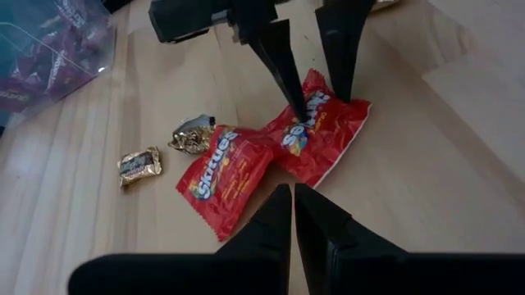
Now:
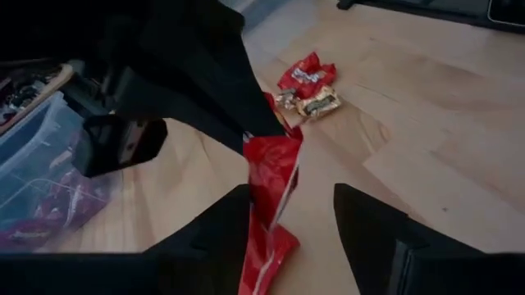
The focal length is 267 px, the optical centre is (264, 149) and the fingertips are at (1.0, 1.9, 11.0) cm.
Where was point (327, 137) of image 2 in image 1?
[380, 38]
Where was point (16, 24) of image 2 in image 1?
out of view
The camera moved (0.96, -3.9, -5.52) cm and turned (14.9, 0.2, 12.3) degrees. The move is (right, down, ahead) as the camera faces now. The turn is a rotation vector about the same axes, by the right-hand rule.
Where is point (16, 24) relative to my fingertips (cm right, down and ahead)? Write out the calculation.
Match in image 1: out of view, so can't triangulate
Estimated depth ≈ 10.2 cm
Right of the camera ≈ -9.6 cm
Down from the camera ≈ -4.9 cm
Offset = (right, down, depth) - fingertips = (-9.6, -4.9, 10.2) - (1.0, 1.9, 11.0) = (-10.6, -6.8, -0.8) cm
Between the fingers? no
